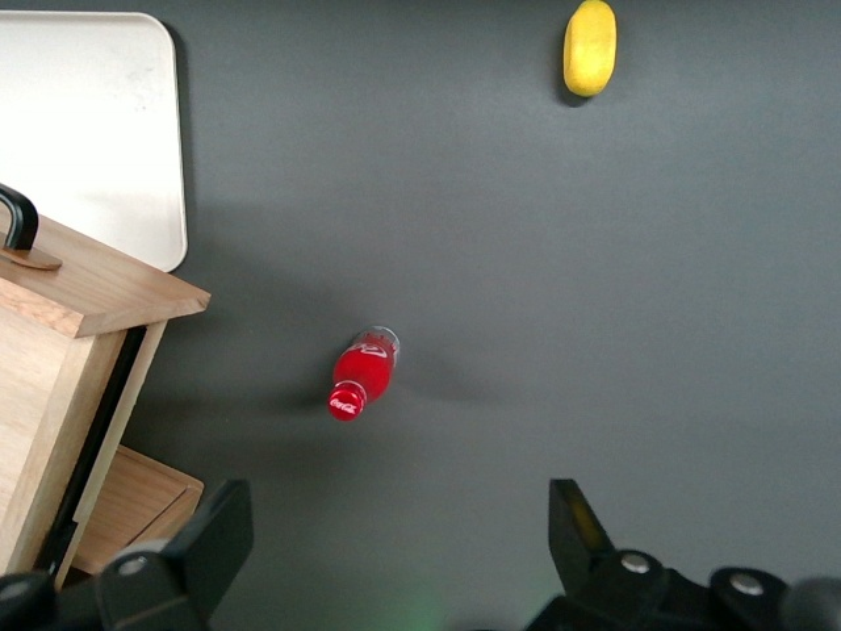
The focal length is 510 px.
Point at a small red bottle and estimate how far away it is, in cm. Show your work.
Pixel: (363, 368)
Opposite edges: (335, 364), (387, 382)
Apparent size = √((387 - 335)² + (382 - 364)²) = 55 px
Real size ≈ 5.1 cm
Distance = focal length · real size / apparent size = 510 · 5.1 / 55 = 47.3 cm
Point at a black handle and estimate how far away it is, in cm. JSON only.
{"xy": [24, 216], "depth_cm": 29.0}
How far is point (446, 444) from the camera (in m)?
0.61
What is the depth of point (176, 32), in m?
0.53
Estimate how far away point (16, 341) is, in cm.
33.1
